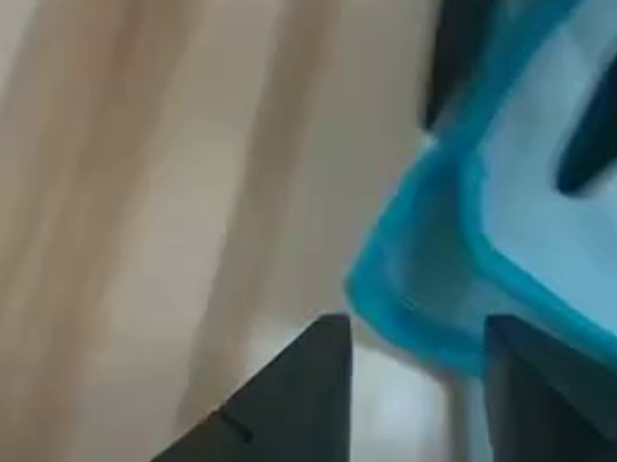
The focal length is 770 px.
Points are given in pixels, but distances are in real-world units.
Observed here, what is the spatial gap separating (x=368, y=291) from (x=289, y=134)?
3.3cm

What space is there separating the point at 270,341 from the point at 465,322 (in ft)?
0.120

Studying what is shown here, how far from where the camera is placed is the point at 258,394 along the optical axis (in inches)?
3.08

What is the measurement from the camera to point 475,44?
10.6 centimetres

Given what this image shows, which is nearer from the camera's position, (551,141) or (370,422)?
(370,422)

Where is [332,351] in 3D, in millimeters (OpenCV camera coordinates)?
(3, 14, 90)

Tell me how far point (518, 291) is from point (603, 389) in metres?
0.066

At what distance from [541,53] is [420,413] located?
8.0cm

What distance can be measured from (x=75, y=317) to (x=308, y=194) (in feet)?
0.152

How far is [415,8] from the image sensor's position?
160 millimetres

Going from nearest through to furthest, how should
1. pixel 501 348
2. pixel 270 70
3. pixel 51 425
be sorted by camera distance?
1. pixel 501 348
2. pixel 51 425
3. pixel 270 70

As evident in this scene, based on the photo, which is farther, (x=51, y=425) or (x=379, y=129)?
(x=379, y=129)

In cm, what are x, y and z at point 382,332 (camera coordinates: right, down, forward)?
(1.4, 1.8, 14.2)

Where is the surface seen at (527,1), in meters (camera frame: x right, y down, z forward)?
(0.048, -0.050, 0.164)

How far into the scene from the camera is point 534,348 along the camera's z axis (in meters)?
0.091

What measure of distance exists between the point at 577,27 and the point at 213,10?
0.080 m

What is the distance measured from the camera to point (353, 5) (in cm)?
15.6

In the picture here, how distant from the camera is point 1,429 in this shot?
0.406 ft

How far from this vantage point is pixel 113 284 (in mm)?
133

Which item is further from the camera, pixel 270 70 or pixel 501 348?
pixel 270 70

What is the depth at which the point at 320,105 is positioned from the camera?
149mm

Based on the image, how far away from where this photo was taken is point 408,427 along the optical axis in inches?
5.50

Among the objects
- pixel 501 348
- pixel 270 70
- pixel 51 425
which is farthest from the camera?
pixel 270 70
